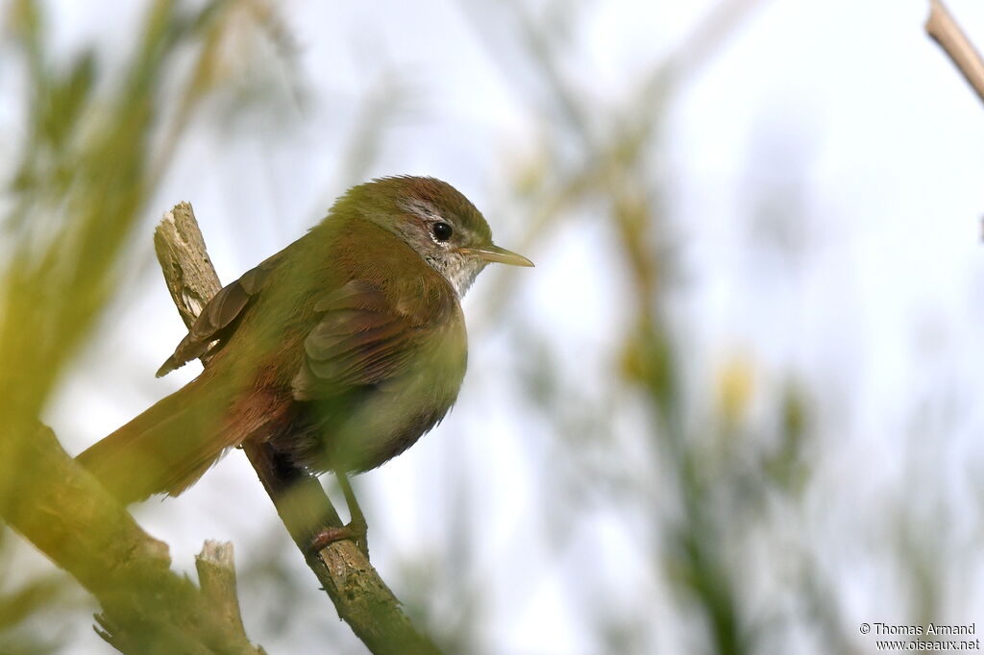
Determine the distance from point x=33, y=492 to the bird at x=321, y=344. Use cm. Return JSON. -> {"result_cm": 20.0}
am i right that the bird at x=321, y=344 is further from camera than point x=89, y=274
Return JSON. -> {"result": true}
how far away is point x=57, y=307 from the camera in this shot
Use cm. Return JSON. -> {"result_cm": 19.1}
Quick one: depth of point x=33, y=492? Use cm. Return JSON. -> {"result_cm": 19.6}
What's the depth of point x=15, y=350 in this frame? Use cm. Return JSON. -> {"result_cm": 19.1}
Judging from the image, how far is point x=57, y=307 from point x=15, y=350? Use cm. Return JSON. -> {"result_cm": 0.7}
